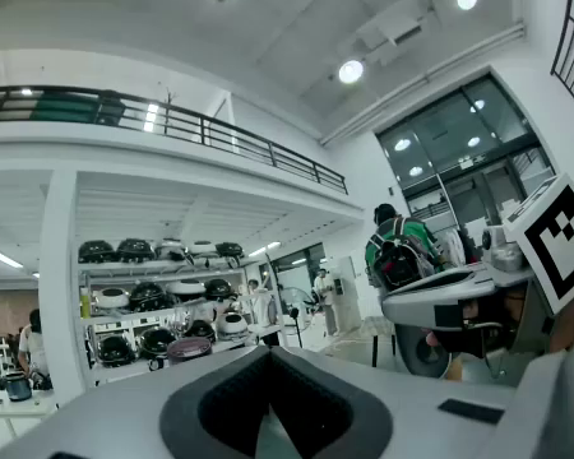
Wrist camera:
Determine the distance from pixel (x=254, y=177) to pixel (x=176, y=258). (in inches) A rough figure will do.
57
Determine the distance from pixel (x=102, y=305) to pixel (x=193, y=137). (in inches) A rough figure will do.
88
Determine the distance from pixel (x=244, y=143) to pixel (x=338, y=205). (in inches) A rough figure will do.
86
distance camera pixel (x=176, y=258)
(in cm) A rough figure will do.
152
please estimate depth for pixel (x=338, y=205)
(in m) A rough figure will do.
3.97
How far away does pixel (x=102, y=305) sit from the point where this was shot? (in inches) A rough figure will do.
39
